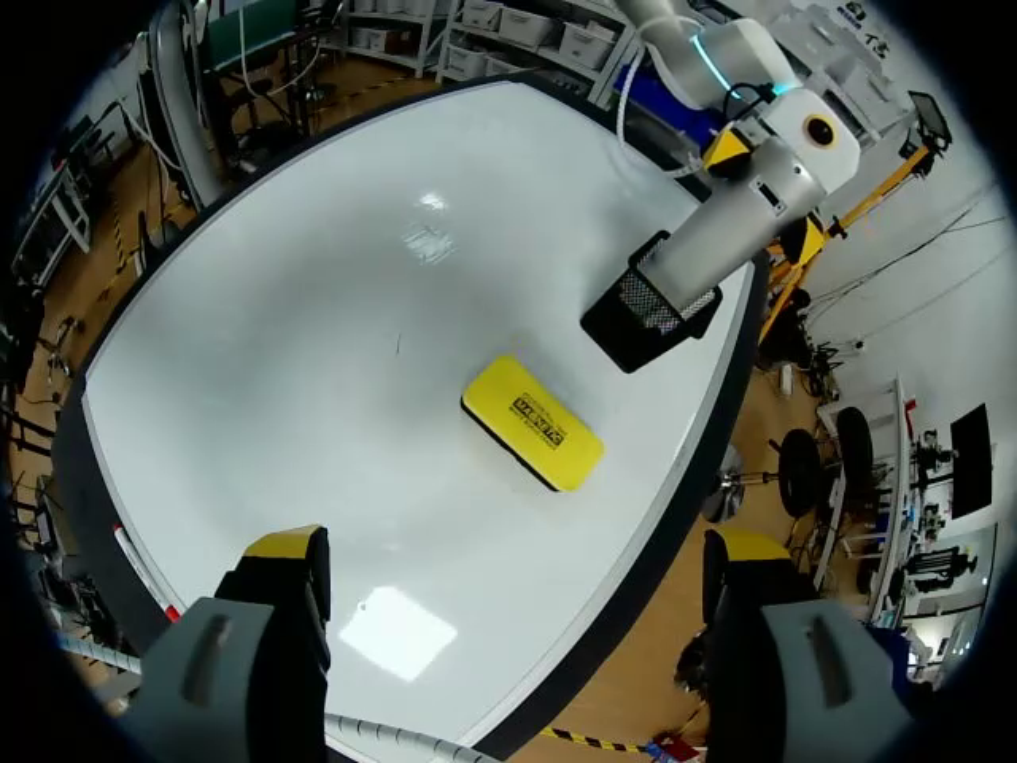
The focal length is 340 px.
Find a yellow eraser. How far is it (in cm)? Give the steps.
Location: (506, 401)
Edges: (480, 376), (586, 476)
Size in pixels = √((586 − 480)² + (476 − 376)²) = 146 px
Actual size ≈ 10.9 cm
Depth = focal length × actual size / size in pixels = 340 × 10.9 / 146 = 25.4 cm
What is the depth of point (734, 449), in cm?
130.3
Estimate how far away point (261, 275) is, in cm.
23.9
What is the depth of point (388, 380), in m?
0.249
